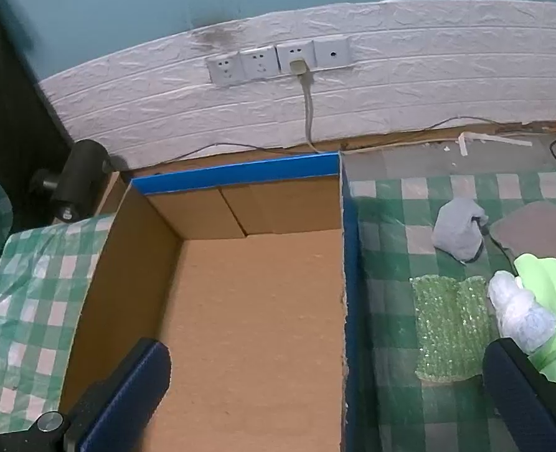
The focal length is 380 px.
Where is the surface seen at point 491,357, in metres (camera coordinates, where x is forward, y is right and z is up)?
(0.093, 0.061, -0.038)

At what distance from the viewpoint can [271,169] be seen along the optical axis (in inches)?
13.52

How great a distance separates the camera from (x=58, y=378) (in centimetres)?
39.7

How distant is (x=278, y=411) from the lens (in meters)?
0.318

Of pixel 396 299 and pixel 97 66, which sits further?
pixel 97 66

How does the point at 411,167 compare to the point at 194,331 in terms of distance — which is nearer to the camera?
the point at 194,331

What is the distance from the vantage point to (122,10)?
73.1 cm

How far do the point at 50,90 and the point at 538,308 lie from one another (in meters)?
1.165

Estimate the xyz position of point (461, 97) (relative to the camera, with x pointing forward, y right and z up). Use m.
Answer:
(0.874, 0.468, 0.340)

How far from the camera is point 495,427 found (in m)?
0.259

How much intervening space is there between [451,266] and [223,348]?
0.811 feet

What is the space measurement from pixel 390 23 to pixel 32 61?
3.035 feet

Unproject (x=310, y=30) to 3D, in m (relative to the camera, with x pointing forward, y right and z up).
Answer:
(0.774, 0.062, 0.436)

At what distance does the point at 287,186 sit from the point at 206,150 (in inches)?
30.14

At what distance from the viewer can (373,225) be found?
1.303 feet

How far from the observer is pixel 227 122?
3.253 ft

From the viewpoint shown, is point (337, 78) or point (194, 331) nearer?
point (194, 331)

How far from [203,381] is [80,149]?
2.793ft

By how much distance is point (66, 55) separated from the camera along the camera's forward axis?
0.811m

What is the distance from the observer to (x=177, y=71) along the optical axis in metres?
0.866

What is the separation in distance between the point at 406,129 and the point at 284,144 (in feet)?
1.111

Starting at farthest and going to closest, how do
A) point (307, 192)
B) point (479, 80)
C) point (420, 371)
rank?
point (479, 80)
point (307, 192)
point (420, 371)

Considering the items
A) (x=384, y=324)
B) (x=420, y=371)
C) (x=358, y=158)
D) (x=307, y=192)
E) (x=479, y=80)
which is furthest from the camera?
(x=358, y=158)
